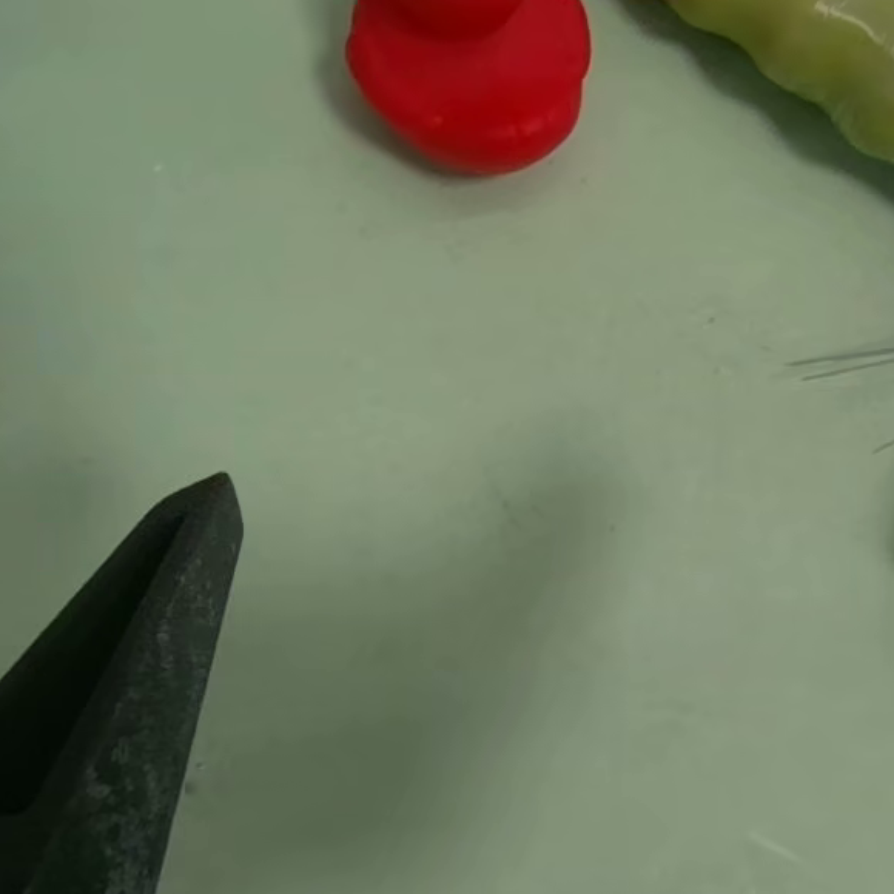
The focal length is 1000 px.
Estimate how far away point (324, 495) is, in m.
0.193
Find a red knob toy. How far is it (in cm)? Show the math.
Position in the image: (469, 63)
Opposite edges: (353, 77), (584, 77)
Apparent size = 584 - 353 = 231 px
Physical size ≈ 4.4 cm
Depth = focal length · physical size / apparent size = 1000 · 4.4 / 231 = 19.0 cm
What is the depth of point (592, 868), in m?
0.192
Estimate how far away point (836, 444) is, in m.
0.208
